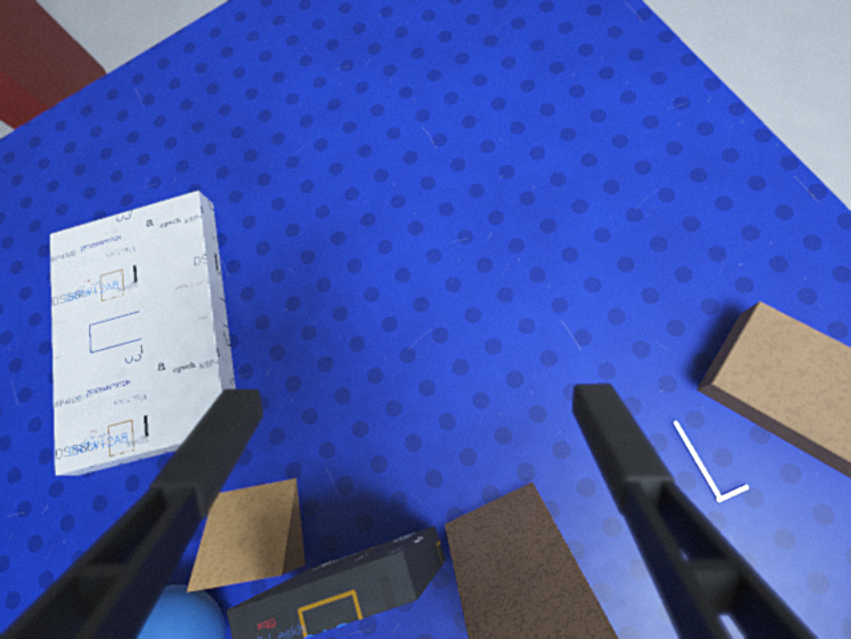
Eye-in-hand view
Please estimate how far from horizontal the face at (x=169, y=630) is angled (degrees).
39°
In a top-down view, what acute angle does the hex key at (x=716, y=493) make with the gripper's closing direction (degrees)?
67°
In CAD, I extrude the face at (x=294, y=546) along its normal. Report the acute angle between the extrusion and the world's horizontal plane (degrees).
0°
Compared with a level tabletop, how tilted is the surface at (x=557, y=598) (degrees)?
59°
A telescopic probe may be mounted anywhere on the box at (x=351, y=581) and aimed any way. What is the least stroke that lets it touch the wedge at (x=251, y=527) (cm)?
0.5 cm
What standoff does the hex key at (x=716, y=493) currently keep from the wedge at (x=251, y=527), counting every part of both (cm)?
26.1 cm
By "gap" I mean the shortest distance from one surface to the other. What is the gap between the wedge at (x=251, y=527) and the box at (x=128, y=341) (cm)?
3.8 cm
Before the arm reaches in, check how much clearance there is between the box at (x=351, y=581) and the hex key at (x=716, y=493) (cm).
17.2 cm
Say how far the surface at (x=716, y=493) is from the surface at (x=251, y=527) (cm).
30.3 cm
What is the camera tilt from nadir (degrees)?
18°
